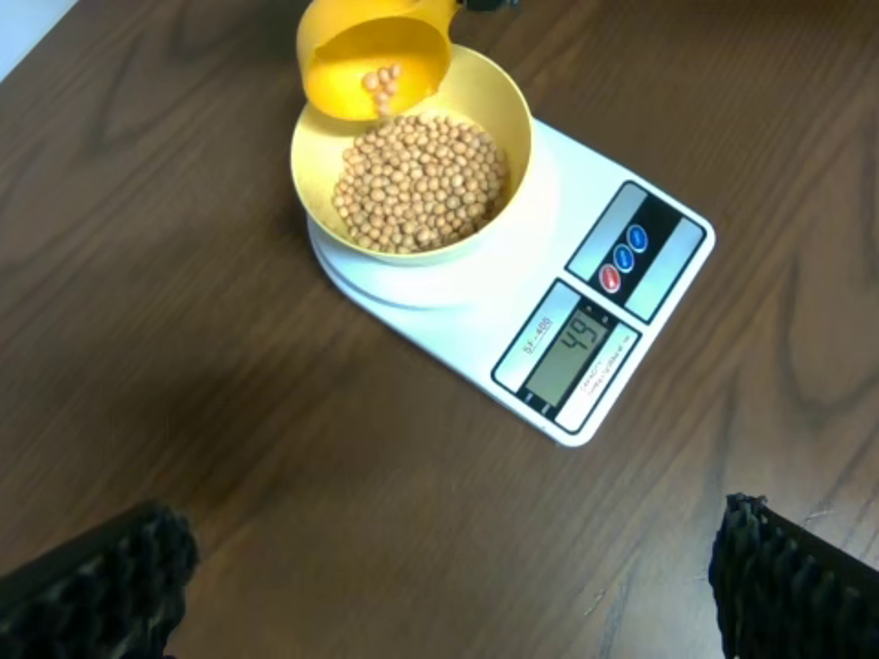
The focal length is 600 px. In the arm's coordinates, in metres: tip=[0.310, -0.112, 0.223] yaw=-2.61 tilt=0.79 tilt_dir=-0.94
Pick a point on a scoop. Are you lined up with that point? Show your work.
Scoop: pixel (361, 35)
Going straight down, the gripper lands at: (496, 536)
Error right in the image ~ -0.049 m
Error up in the image ~ 0.196 m
Image right, in the arm's axes = (cos(yaw), sin(yaw)) = (cos(-2.61), sin(-2.61)) = (-0.862, -0.507)
Image up, in the arm's axes = (-sin(yaw), cos(yaw)) = (0.507, -0.862)
Move = error right * image right + error up * image up = -0.049 * (-0.862, -0.507) + 0.196 * (0.507, -0.862) = (0.142, -0.144) m
Goal = tip + move = (0.310, -0.112) + (0.142, -0.144) = (0.452, -0.256) m
Length of the move = sqrt(0.142**2 + (-0.144)**2) = 0.202 m
Lined up (within 0.02 m)? 0.202 >= 0.02, so no
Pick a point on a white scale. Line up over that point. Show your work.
White scale: pixel (539, 313)
Going straight down, the gripper lands at: (496, 536)
Error right in the image ~ 0.024 m
Error up in the image ~ 0.114 m
Image right, in the arm's axes = (cos(yaw), sin(yaw)) = (cos(-2.61), sin(-2.61)) = (-0.862, -0.507)
Image up, in the arm's axes = (-sin(yaw), cos(yaw)) = (0.507, -0.862)
Move = error right * image right + error up * image up = 0.024 * (-0.862, -0.507) + 0.114 * (0.507, -0.862) = (0.037, -0.110) m
Goal = tip + move = (0.310, -0.112) + (0.037, -0.110) = (0.347, -0.222) m
Length of the move = sqrt(0.037**2 + (-0.110)**2) = 0.116 m
Lined up before the move (within 0.02 m)? 0.116 >= 0.02, so no
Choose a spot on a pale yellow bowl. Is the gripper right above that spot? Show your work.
Pale yellow bowl: pixel (478, 94)
Going straight down, the gripper lands at: (496, 536)
Error right in the image ~ -0.005 m
Error up in the image ~ 0.220 m
Image right, in the arm's axes = (cos(yaw), sin(yaw)) = (cos(-2.61), sin(-2.61)) = (-0.862, -0.507)
Image up, in the arm's axes = (-sin(yaw), cos(yaw)) = (0.507, -0.862)
Move = error right * image right + error up * image up = -0.005 * (-0.862, -0.507) + 0.220 * (0.507, -0.862) = (0.116, -0.187) m
Goal = tip + move = (0.310, -0.112) + (0.116, -0.187) = (0.426, -0.299) m
Length of the move = sqrt(0.116**2 + (-0.187)**2) = 0.220 m
Lined up (within 0.02 m)? 0.220 >= 0.02, so no
